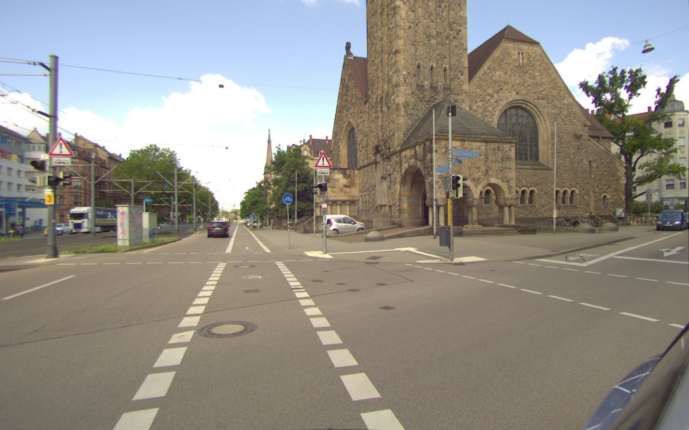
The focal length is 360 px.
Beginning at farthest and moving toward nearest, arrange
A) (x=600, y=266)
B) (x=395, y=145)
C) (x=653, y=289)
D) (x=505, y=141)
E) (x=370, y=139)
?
(x=370, y=139) → (x=395, y=145) → (x=505, y=141) → (x=600, y=266) → (x=653, y=289)

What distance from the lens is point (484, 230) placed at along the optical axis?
23.9m

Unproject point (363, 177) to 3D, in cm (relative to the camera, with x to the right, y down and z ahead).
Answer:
(252, -349, 3823)

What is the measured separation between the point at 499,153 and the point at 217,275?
899 inches

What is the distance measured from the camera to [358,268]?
36.7ft

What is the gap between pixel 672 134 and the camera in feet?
206

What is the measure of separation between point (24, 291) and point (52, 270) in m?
3.52

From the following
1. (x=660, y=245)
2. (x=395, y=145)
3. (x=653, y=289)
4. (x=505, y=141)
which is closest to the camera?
(x=653, y=289)

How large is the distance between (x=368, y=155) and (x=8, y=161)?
75.4 meters

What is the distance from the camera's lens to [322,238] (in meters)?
27.9

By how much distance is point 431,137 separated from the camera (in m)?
24.6

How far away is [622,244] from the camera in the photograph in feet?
61.0

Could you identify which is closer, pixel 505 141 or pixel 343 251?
pixel 343 251

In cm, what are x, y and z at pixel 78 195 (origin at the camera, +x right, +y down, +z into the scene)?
(-5791, -320, 7896)

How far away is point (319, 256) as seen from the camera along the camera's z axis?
15.3 metres

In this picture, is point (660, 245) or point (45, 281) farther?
point (660, 245)

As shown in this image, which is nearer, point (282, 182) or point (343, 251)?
point (343, 251)

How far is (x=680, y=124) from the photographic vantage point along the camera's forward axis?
61.9 meters

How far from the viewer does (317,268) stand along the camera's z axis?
1134cm

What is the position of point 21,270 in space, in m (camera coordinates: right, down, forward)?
(-9.37, 1.69, 10.48)

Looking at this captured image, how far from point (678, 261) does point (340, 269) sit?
36.1 ft

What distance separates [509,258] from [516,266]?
7.79 feet

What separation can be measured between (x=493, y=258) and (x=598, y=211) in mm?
34108
